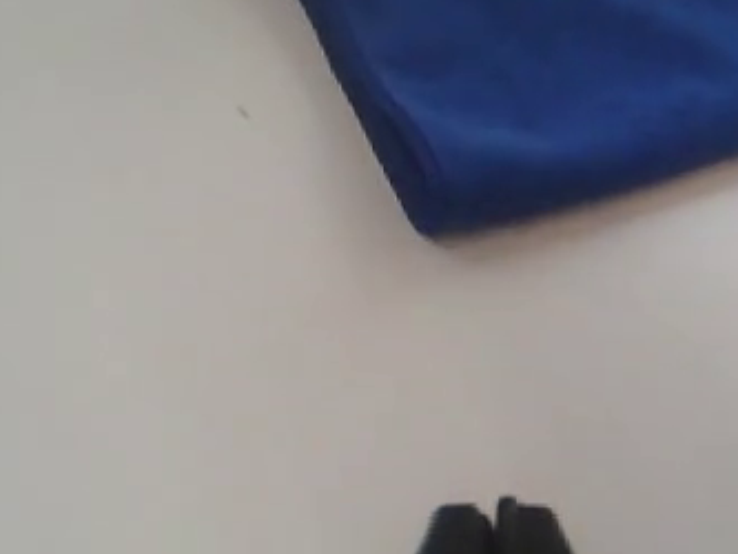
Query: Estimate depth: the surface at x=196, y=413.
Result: 31cm
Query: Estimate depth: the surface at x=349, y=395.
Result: 31cm
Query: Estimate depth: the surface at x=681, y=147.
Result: 36cm
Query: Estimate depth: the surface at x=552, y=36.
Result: 38cm
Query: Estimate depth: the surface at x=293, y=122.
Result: 37cm
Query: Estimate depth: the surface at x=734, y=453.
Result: 30cm
